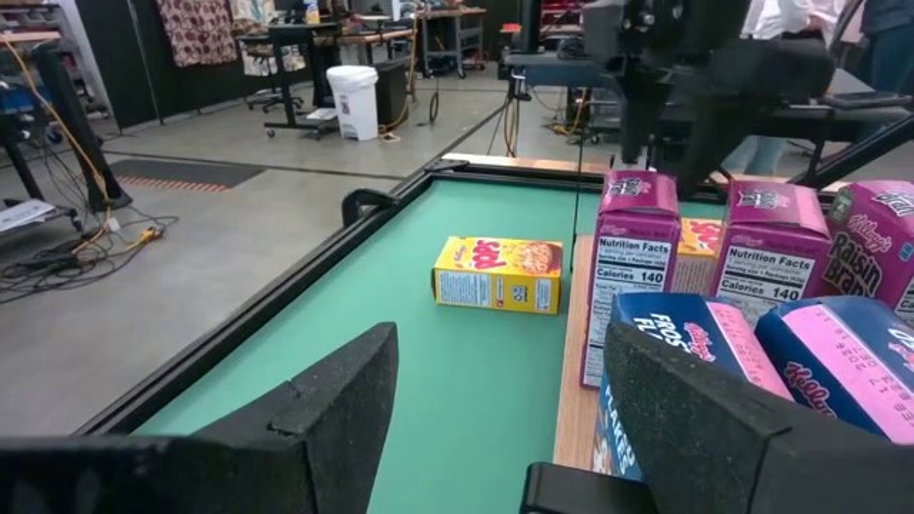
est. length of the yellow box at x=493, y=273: 12 cm.
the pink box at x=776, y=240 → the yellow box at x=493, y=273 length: 25 cm.
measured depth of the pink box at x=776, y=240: 21 cm.
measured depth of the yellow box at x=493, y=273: 43 cm.
